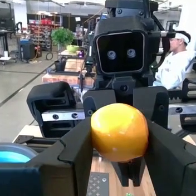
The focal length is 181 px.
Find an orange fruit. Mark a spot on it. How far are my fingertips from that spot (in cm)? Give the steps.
Where the fingertips would meet: at (118, 129), depth ≈ 11.0 cm
Orange fruit: at (119, 132), depth ≈ 8.4 cm
Forward = object depth - fingertip depth = 8.4 - 11.0 = -2.6 cm
Right of the fingertips ≈ -0.1 cm
Down from the fingertips ≈ -0.3 cm
Straight-line distance = sqrt(forward^2 + right^2 + down^2) = sqrt((-2.6)^2 + (-0.1)^2 + (-0.3)^2) = 2.6 cm
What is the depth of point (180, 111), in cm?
17.2
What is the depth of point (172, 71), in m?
1.996
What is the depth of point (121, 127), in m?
0.085
